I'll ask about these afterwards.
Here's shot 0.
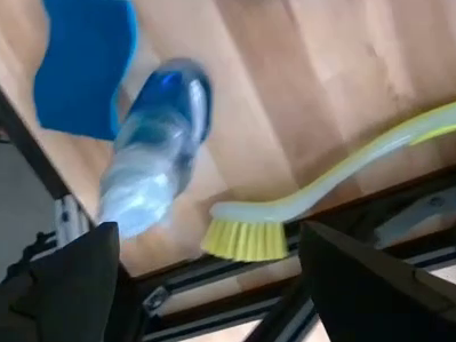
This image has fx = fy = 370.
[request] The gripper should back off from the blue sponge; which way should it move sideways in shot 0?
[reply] right
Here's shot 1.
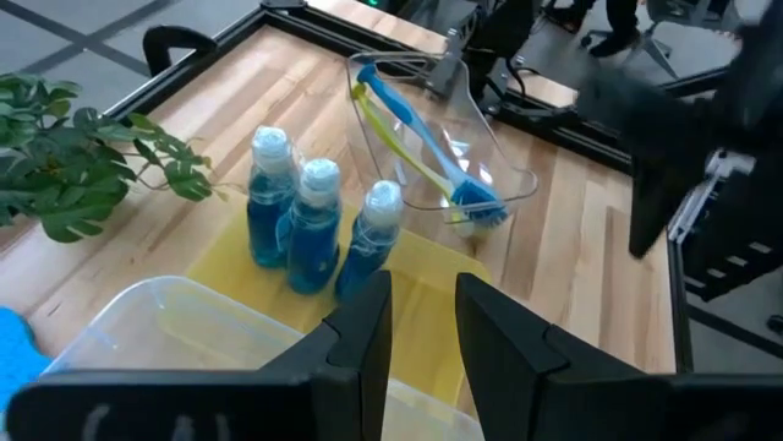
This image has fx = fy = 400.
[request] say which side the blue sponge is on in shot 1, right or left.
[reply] left
